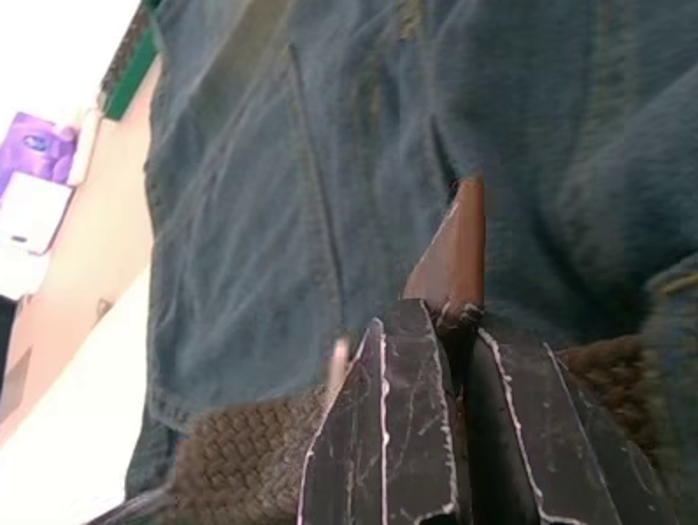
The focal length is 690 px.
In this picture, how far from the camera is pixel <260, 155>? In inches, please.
~12.1 inches

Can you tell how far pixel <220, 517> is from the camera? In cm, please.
~13.7 centimeters

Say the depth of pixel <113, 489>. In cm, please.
~38.3 centimeters

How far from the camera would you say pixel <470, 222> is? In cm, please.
~9.0 centimeters

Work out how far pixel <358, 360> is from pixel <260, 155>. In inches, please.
~9.4 inches

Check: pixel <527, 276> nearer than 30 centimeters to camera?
yes

